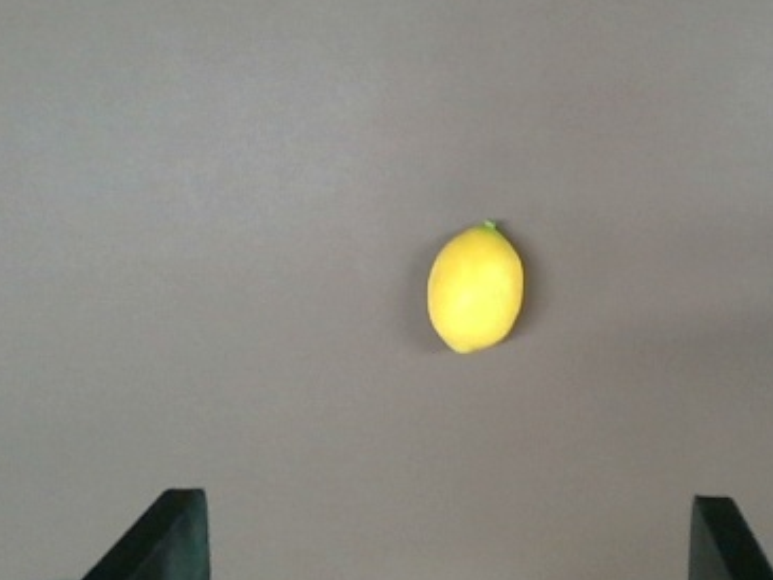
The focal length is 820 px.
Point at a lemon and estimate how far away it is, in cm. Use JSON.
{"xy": [479, 269], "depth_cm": 55.3}
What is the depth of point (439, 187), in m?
0.608
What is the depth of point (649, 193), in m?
0.609
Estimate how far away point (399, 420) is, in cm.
62.0
